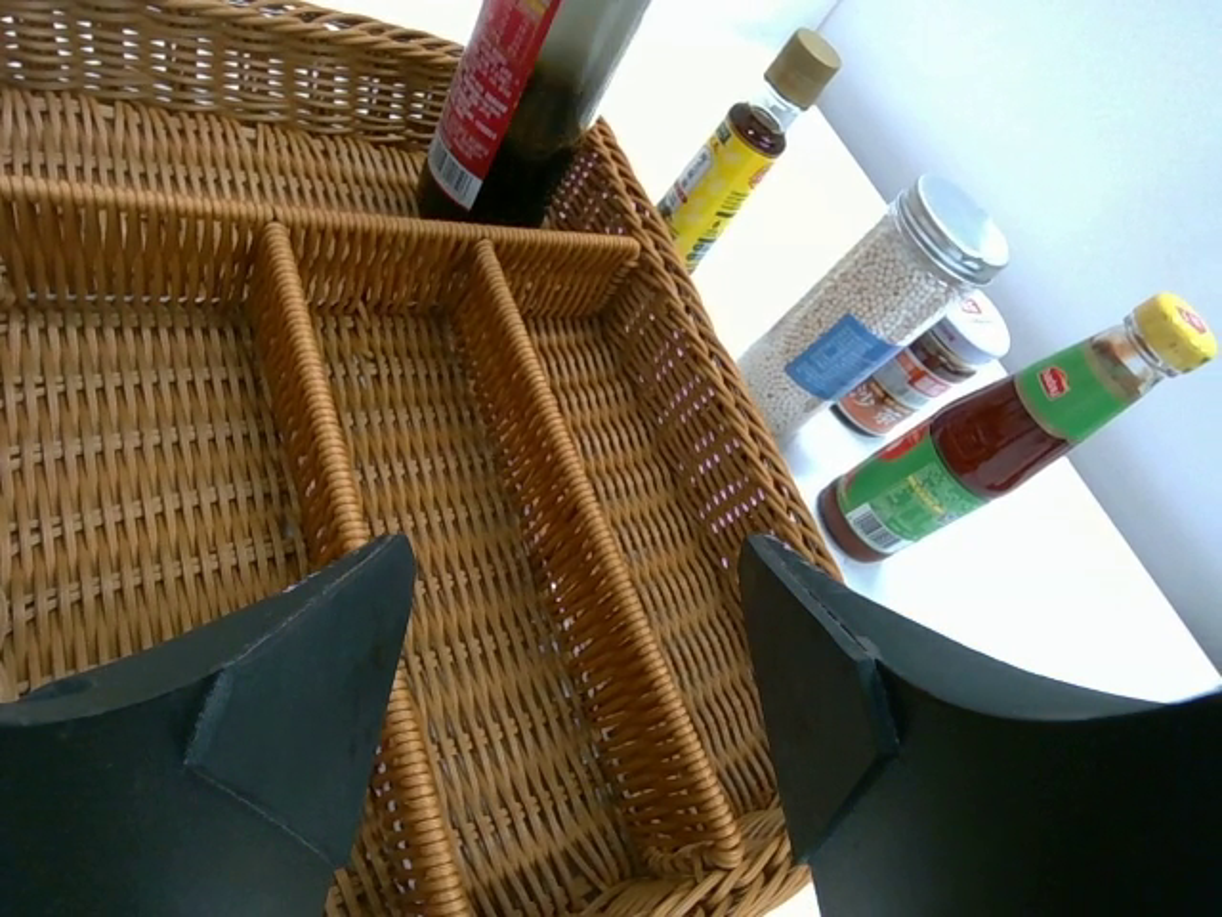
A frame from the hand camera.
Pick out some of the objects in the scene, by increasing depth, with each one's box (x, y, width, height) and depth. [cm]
- brown wicker basket: [0, 0, 832, 915], 29.1 cm
- dark glass bottle: [418, 0, 231, 227], 29.8 cm
- clear jar of pellets: [739, 176, 269, 265], 33.3 cm
- red sauce bottle: [817, 294, 399, 268], 34.9 cm
- small yellow label bottle: [659, 29, 181, 242], 40.1 cm
- brown jar: [832, 290, 178, 146], 42.0 cm

